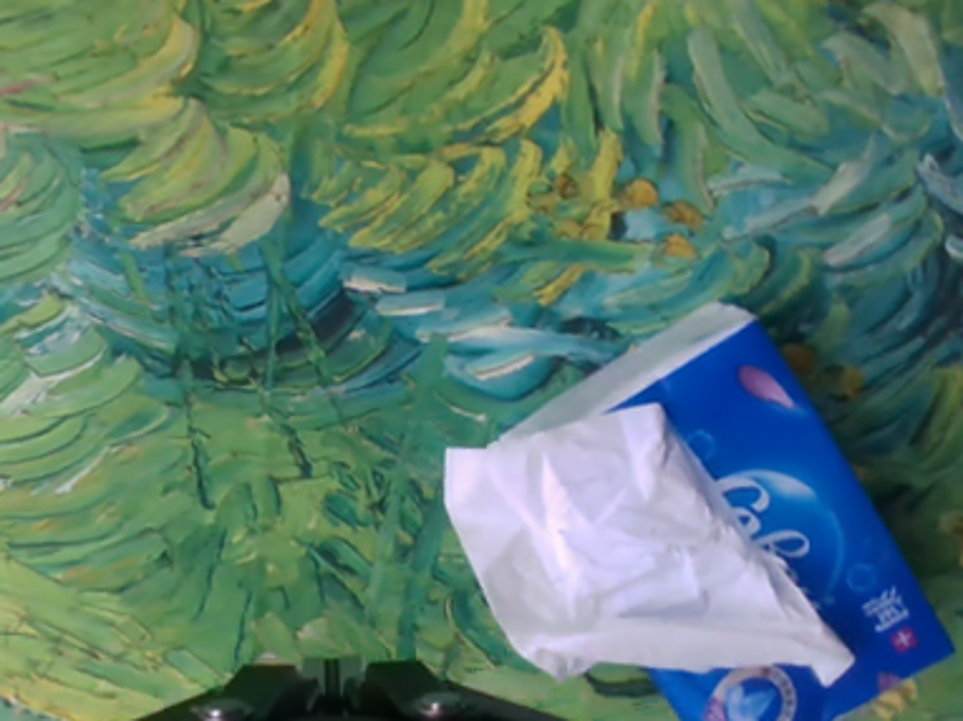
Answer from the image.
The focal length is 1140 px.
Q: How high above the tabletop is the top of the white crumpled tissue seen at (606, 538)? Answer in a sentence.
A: Measured up from the tabletop, the highest point of the white crumpled tissue seen at (606, 538) is at 6.0 cm.
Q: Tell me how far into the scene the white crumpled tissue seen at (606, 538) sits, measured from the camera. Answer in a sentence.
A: Along the camera's viewing axis, the white crumpled tissue seen at (606, 538) is 36.0 cm out.
